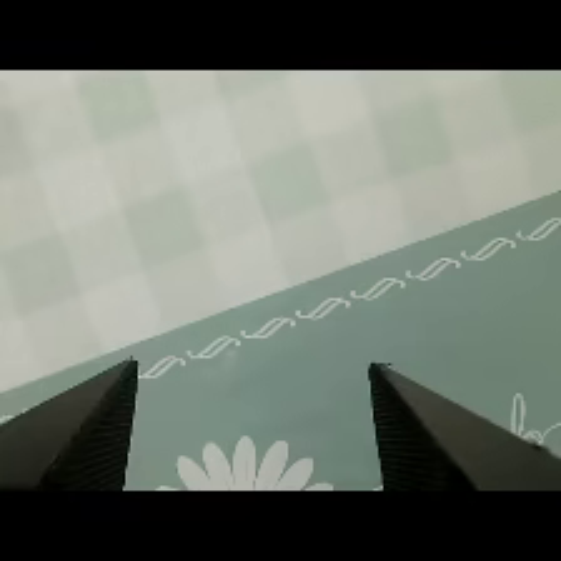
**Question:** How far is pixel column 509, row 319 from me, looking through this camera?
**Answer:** Looks like 36.0cm.

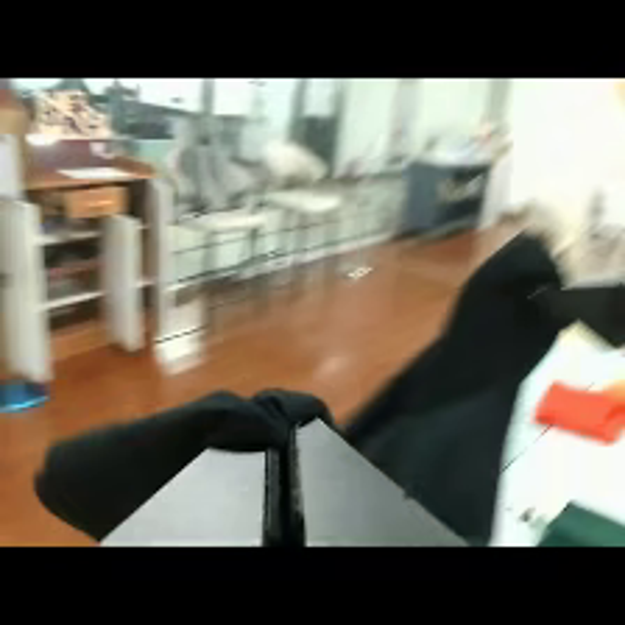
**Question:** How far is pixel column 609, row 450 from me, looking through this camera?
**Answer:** Looks like 146.2cm.

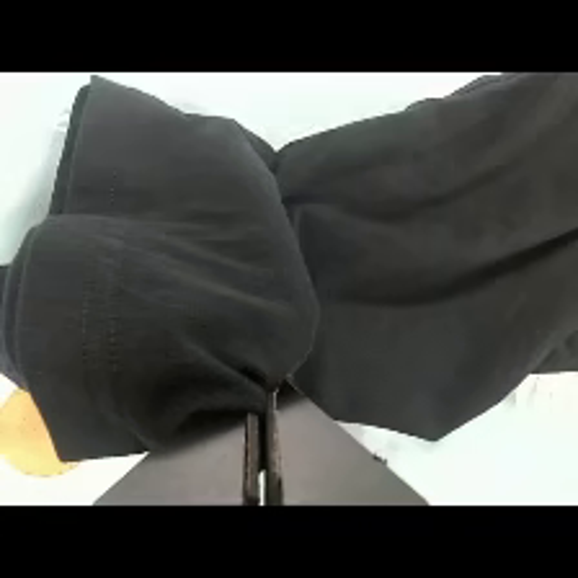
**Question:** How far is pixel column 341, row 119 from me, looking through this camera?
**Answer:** Looks like 30.1cm.

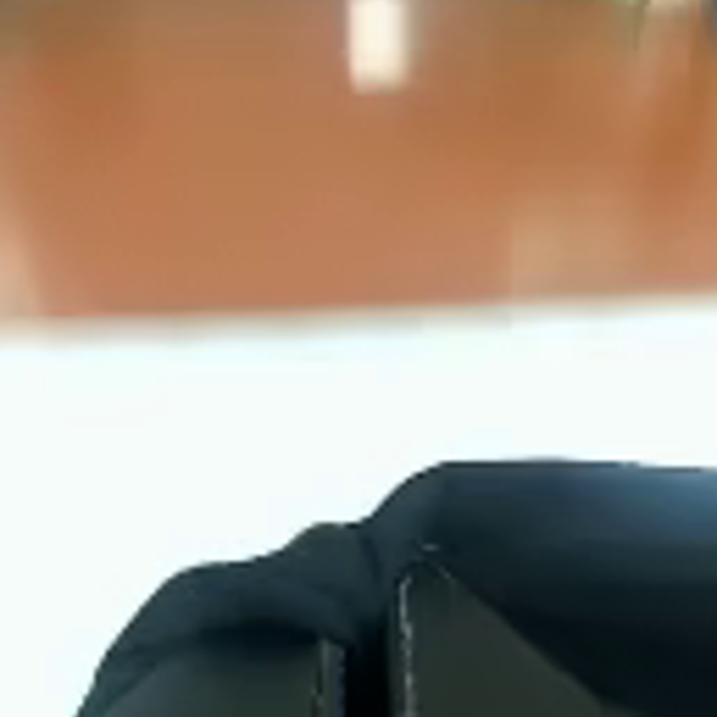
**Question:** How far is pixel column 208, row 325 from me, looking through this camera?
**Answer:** Looks like 95.6cm.

